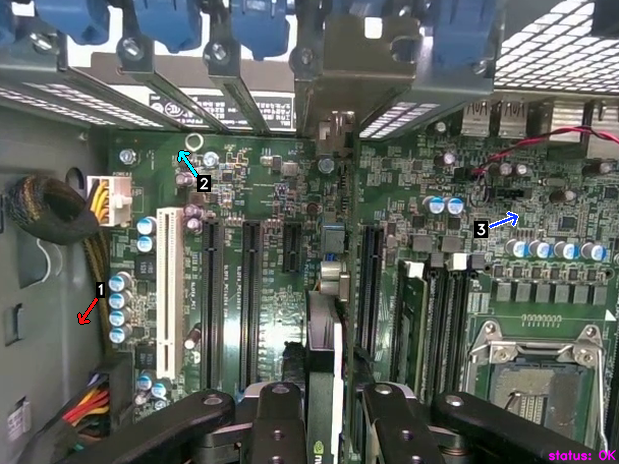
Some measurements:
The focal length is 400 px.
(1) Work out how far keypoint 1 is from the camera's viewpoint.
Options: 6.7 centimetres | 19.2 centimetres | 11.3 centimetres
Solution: 19.2 centimetres
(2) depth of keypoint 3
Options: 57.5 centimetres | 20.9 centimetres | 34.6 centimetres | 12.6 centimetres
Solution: 20.9 centimetres
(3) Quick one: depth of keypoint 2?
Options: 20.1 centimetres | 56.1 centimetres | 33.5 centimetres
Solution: 20.1 centimetres
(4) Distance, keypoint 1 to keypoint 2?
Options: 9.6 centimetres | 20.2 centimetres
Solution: 9.6 centimetres
